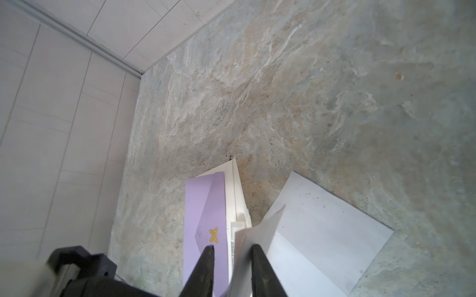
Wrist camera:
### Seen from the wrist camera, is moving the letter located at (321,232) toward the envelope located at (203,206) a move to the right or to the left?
left

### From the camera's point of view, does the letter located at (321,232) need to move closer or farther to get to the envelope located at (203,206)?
farther

